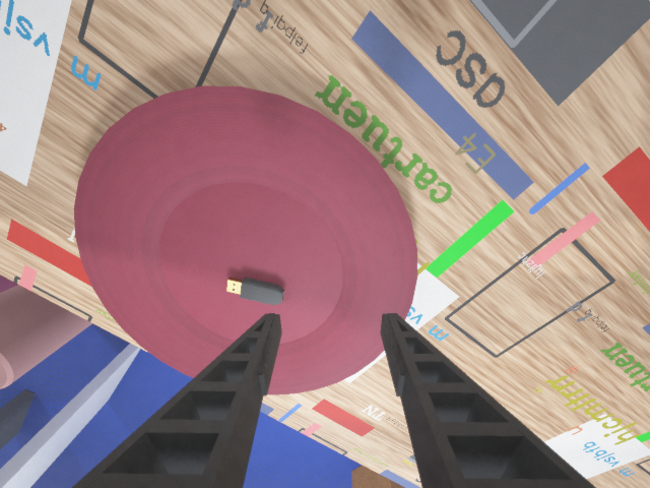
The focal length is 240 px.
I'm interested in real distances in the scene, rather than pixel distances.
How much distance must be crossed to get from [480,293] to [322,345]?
145 mm

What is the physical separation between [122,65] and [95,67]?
0.02m

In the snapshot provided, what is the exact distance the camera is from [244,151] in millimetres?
158

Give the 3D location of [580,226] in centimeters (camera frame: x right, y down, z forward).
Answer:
(18.6, -1.3, 17.5)

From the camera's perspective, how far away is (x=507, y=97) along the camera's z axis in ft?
0.48

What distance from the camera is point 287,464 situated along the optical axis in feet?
4.97

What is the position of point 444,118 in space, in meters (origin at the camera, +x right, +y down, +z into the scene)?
(0.076, -0.080, 0.153)

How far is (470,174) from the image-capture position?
0.542 feet

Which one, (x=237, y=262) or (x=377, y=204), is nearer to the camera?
(x=377, y=204)

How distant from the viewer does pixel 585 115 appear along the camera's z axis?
0.15m

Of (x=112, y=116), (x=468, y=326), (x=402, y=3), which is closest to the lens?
(x=402, y=3)

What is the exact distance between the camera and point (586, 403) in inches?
9.68

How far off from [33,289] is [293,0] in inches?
12.84

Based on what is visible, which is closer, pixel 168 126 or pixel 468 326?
pixel 168 126

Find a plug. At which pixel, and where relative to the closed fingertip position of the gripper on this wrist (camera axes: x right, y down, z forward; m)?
(256, 290), offset (-0.059, -0.001, 0.078)

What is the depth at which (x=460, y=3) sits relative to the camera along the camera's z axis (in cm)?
13.1

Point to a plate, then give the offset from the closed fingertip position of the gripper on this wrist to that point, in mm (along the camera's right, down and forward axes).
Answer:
(242, 217), offset (-66, -60, 63)

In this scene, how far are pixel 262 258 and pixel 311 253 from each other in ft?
0.13

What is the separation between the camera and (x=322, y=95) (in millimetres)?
151
